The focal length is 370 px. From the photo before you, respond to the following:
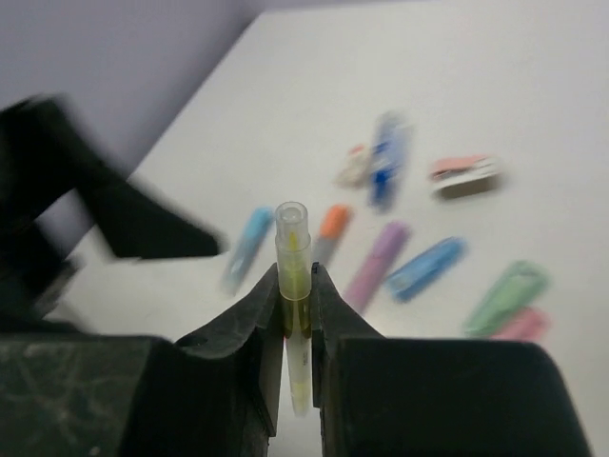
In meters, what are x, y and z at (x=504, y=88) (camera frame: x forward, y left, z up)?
(0.444, -0.230, 0.165)

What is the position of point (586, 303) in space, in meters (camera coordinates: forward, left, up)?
(0.300, -0.223, -0.063)

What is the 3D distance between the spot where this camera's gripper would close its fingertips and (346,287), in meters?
0.253

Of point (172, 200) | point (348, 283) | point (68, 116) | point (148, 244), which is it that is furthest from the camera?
point (172, 200)

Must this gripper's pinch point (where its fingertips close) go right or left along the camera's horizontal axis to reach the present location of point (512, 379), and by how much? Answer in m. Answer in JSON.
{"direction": "right", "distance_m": 0.023}

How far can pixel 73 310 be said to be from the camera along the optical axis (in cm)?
55.8

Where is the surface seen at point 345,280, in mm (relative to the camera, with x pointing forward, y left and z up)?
(400, -35, -58)

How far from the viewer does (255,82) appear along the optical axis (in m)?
0.679

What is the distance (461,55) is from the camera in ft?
1.640

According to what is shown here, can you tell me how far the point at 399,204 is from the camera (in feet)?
1.384

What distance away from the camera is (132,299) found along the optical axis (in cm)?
52.0

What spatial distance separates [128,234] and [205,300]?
264 millimetres

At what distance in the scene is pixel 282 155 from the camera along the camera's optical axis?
545 mm

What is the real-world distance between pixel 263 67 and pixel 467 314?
0.571m

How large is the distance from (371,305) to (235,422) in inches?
12.70

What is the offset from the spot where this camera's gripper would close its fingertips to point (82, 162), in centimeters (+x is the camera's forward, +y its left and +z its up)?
(4.4, 11.4, 5.2)

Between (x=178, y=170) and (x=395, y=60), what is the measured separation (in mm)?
392

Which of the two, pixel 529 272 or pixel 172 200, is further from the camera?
pixel 172 200

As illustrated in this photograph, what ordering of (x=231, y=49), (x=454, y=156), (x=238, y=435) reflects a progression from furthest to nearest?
(x=231, y=49), (x=454, y=156), (x=238, y=435)

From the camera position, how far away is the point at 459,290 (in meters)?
0.347

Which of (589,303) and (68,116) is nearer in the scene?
(68,116)

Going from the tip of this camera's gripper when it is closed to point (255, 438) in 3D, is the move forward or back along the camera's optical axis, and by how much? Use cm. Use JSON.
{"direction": "back", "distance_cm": 7.1}

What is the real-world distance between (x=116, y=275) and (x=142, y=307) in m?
0.091

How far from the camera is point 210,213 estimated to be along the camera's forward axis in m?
0.544

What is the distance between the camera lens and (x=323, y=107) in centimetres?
56.4

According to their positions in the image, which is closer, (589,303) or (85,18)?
(589,303)
